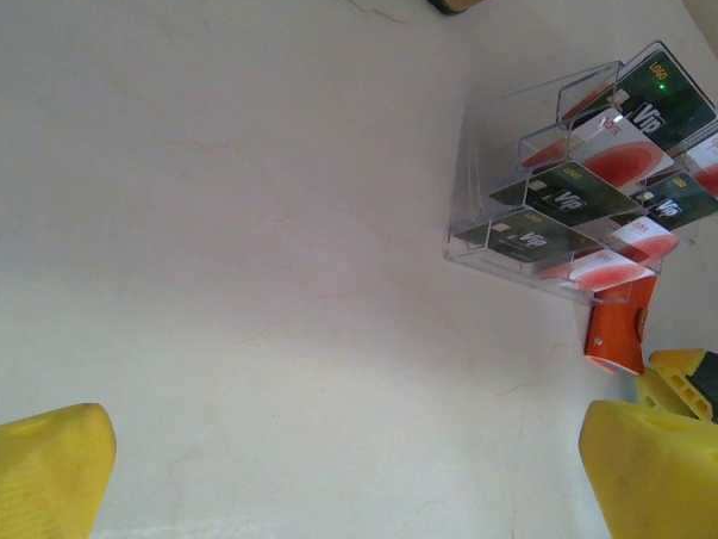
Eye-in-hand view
Told to pick the object farther left in the photo, which should the robot choose: the dark card near (676,202) or the black credit card near (525,235)?
Answer:
the black credit card
If the photo were rotated 180 degrees, would the black credit card near (525,235) be to the left or right of the dark card near (676,202)?
Answer:
right
